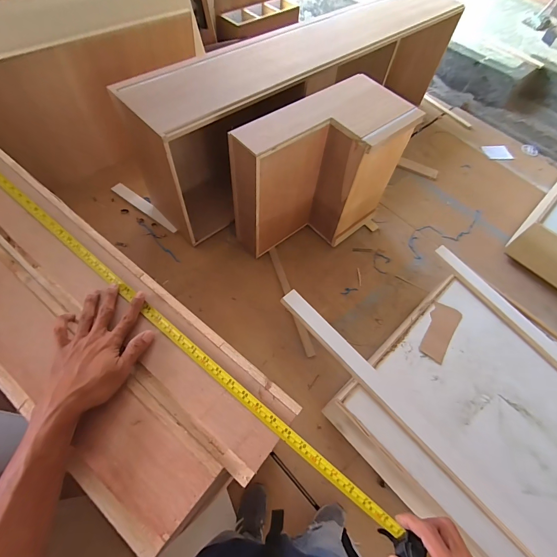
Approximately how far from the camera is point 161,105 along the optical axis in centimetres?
106.2

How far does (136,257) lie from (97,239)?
45.74 inches

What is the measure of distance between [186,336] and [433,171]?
2049 mm

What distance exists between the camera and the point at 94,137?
5.372 ft

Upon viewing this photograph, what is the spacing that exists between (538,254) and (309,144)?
54.63 inches

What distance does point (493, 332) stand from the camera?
1263 mm

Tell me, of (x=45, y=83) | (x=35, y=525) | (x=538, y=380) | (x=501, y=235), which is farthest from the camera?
(x=501, y=235)

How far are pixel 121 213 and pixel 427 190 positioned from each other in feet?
6.321

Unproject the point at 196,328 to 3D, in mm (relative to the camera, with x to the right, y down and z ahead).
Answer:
(-126, 77, 471)

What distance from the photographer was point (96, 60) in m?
1.479

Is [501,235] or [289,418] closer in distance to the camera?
[289,418]

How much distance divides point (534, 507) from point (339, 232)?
4.270ft

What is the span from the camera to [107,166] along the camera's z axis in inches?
68.36

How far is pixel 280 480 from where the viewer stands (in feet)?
3.800

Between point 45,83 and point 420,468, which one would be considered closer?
point 420,468

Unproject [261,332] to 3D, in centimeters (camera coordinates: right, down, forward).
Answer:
(-8.0, 25.7, 145.9)

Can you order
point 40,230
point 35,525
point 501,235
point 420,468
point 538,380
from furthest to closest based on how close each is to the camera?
point 501,235
point 538,380
point 420,468
point 40,230
point 35,525

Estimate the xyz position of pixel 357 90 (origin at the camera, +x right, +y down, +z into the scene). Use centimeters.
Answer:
(34.3, -81.2, 133.3)

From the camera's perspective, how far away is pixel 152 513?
13.90 inches

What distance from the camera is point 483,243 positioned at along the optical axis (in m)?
1.796

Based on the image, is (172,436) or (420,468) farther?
(420,468)

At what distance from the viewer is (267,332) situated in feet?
4.786

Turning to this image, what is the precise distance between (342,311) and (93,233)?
121.2cm
